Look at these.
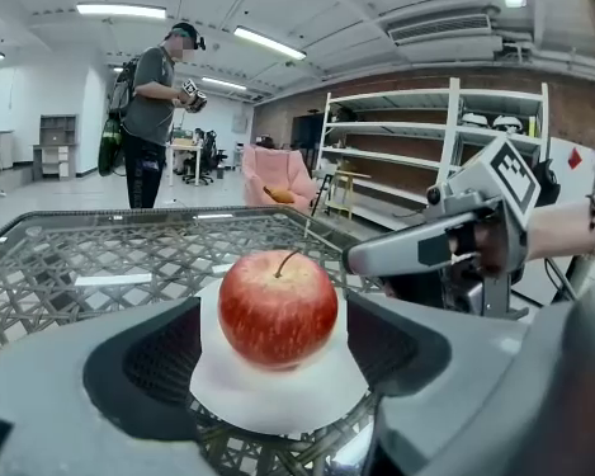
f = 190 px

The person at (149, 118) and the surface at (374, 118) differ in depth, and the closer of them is the person at (149, 118).
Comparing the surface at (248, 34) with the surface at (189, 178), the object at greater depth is the surface at (189, 178).
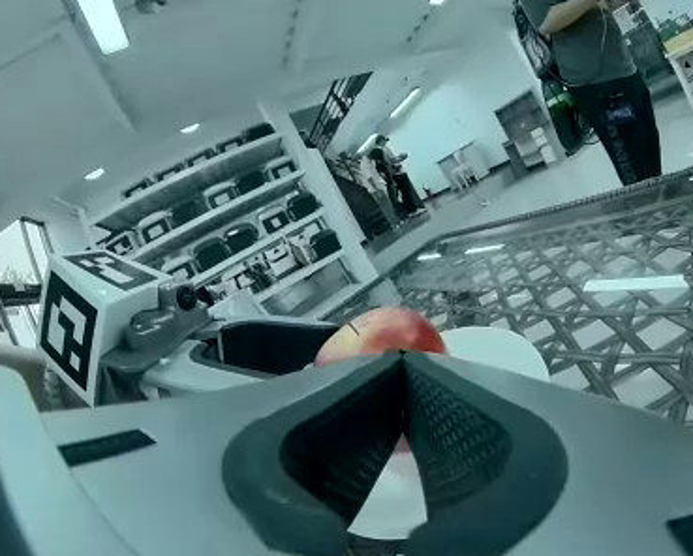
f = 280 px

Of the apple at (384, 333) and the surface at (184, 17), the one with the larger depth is the surface at (184, 17).
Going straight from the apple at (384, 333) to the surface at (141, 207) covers 9.9 ft.
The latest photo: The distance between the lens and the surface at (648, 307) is 0.4 ft.
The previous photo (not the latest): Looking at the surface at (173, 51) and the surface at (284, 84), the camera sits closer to the surface at (173, 51).
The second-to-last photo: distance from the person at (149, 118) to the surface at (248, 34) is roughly 7.8 ft
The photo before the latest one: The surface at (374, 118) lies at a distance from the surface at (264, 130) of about 12.1 ft.
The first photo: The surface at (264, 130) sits 17.5 ft from the camera.
